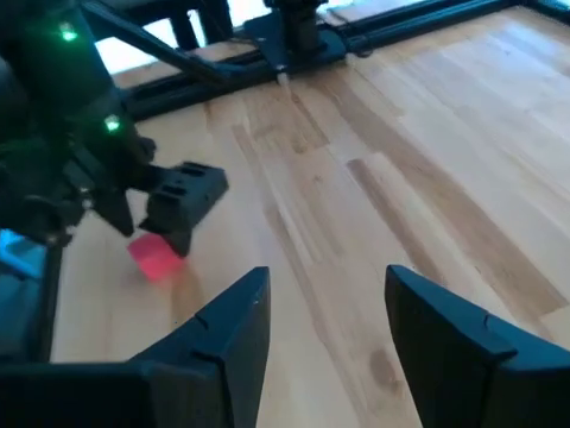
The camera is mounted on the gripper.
> Which is farther away in this picture, the spot at pixel column 25, row 138 or the spot at pixel column 475, row 195?
spot at pixel column 475, row 195
> What's the depth of the spot at pixel column 146, row 315 in this frame, in inches? Digits only.
14
> If I'm looking through this camera, how far away is the spot at pixel column 355, row 337, in inches? Digits only.
12
> In this picture, how far from the camera is the spot at pixel column 75, row 159, in inches? Digits only.
10
